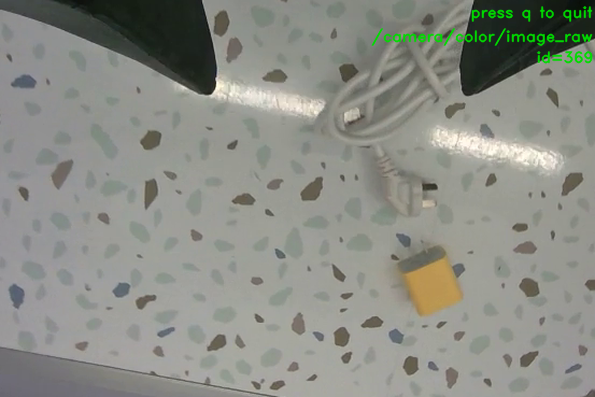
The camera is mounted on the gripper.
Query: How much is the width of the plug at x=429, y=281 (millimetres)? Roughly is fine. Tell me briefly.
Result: Around 41 millimeters across.
